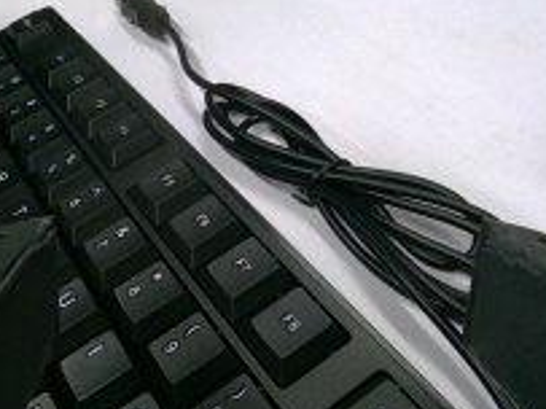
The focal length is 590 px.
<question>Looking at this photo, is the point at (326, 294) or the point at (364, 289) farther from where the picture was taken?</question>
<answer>point at (364, 289)</answer>
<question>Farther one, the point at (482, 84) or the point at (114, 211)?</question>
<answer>point at (482, 84)</answer>
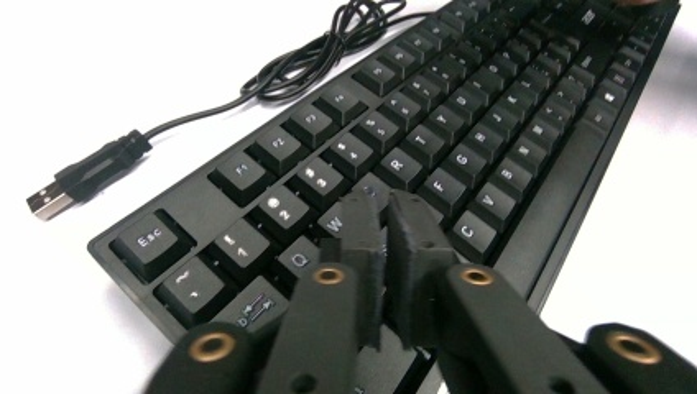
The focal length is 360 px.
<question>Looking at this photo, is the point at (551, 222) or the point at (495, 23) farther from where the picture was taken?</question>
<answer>point at (495, 23)</answer>
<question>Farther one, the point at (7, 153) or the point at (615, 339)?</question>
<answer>point at (7, 153)</answer>
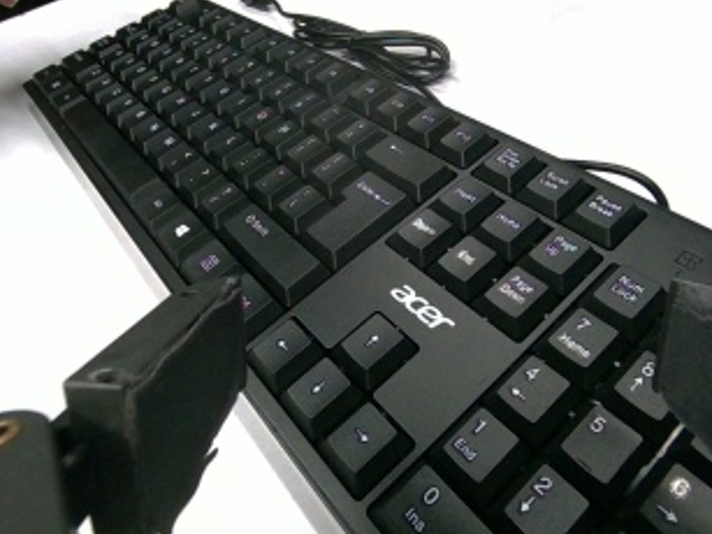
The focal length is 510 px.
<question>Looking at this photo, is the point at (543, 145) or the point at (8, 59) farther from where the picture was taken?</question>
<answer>point at (8, 59)</answer>
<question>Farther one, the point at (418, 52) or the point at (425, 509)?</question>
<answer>point at (418, 52)</answer>
